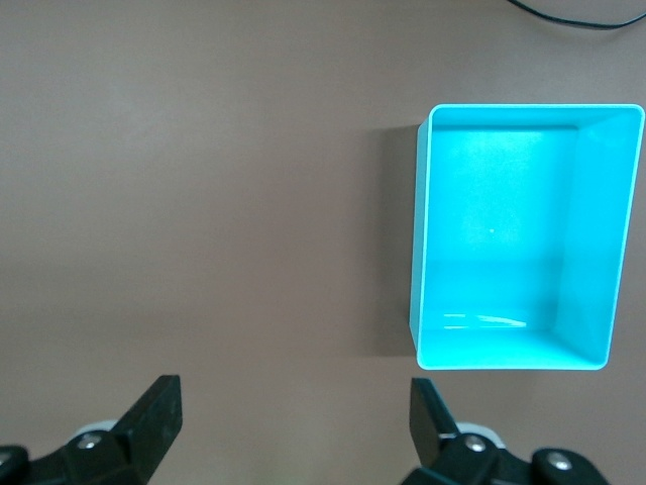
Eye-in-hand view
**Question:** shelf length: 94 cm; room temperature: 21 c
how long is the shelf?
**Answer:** 94 cm

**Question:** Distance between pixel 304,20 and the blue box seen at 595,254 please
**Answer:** 487 mm

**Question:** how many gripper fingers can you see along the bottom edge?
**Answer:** there are two gripper fingers.

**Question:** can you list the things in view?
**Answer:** a blue bin, a dark cable, two black gripper fingers and a grey-brown surface.

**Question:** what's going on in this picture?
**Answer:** a robot gripper's black fingers are over a plain grey-brown surface with an empty bright blue bin on the right and a bit of dark cable at the top.

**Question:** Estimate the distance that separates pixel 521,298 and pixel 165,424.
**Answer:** 562 mm

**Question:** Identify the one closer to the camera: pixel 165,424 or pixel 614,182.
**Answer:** pixel 165,424

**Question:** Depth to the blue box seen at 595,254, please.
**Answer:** 503 mm

